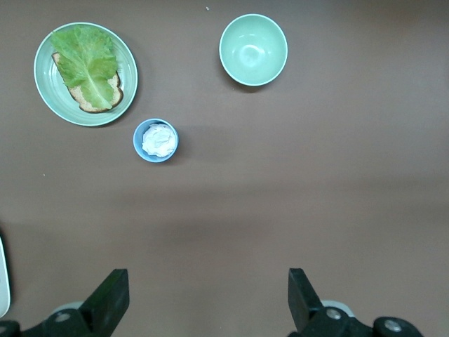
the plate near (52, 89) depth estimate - 54.6 centimetres
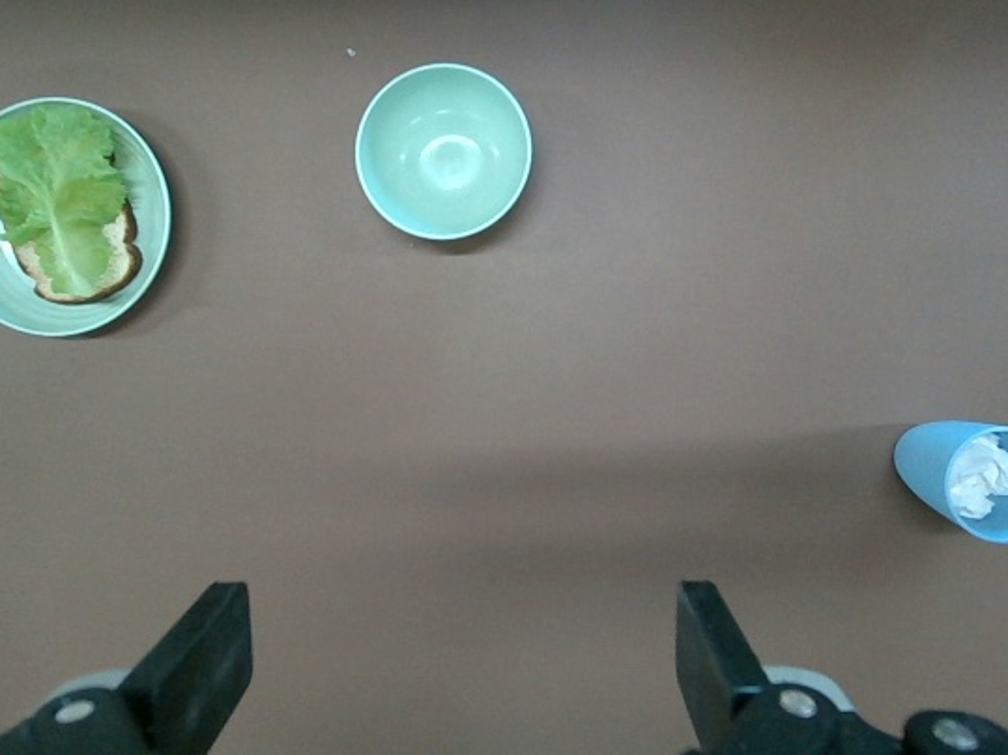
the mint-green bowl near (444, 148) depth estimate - 59.0 centimetres
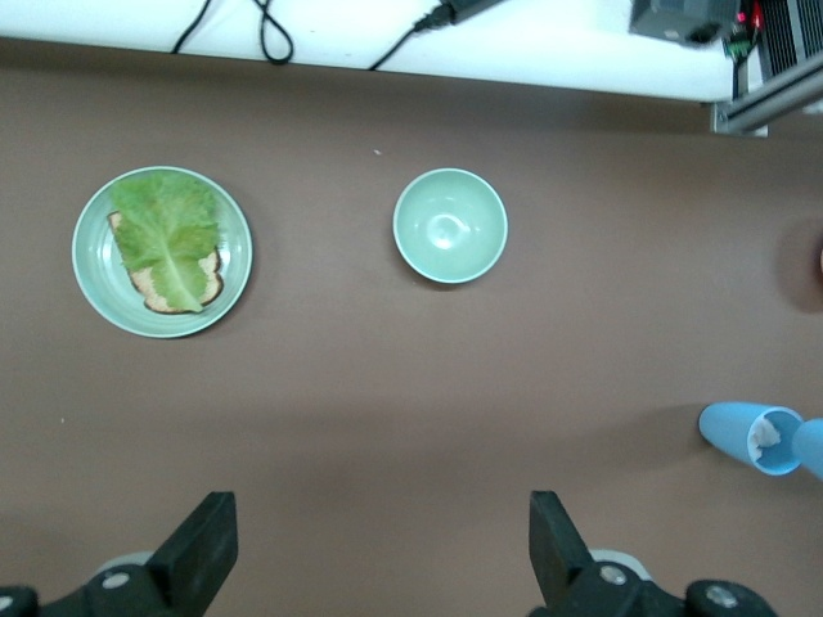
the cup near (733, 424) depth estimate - 60.7 centimetres
